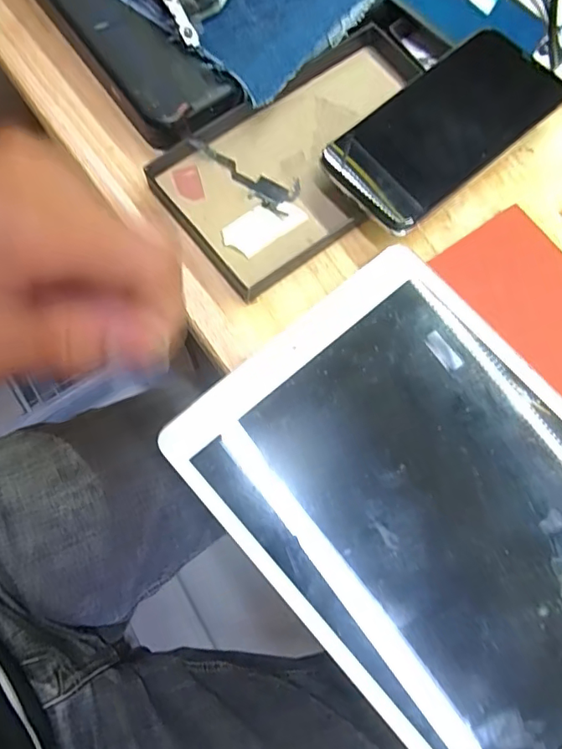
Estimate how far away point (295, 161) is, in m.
0.289
